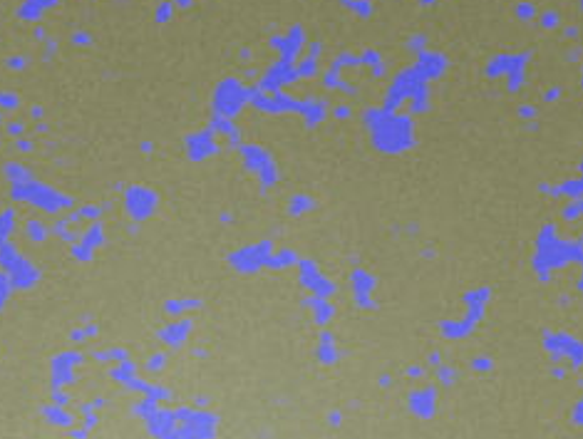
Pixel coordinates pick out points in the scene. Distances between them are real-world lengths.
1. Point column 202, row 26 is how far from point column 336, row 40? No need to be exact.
30 mm
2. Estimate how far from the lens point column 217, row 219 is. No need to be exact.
201 mm
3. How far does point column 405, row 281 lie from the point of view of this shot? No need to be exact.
210 mm
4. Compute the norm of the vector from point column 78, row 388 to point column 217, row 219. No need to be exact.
55 mm
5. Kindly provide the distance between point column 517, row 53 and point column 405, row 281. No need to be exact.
58 mm
